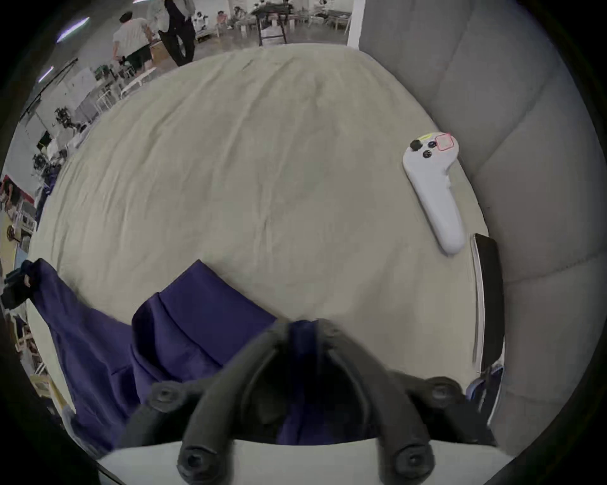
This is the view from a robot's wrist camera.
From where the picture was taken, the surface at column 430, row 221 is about 143 mm away.
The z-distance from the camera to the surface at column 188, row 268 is 121 mm.
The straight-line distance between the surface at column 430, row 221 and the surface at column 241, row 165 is 191 mm.
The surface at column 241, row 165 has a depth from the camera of 160 mm.
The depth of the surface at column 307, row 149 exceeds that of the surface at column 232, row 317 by 57 mm.
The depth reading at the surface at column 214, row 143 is 170 mm.
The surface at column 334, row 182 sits 156 mm from the camera.
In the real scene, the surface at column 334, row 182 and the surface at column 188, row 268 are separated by 144 mm, point to point.
